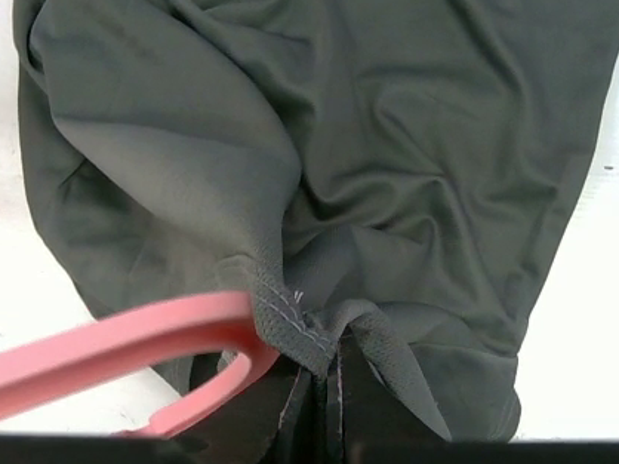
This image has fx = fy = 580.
Let me know the depth of the t-shirt at (396, 101).
Answer: 34 cm
Taking depth into account, what's the distance between the t-shirt at (396, 101) and pixel (360, 95)?
Answer: 2 cm
I'd like to know the distance between pixel (572, 310) and pixel (248, 54).
Answer: 23 cm
How far is pixel (302, 409) from me, looking through this camera?
Answer: 9 cm
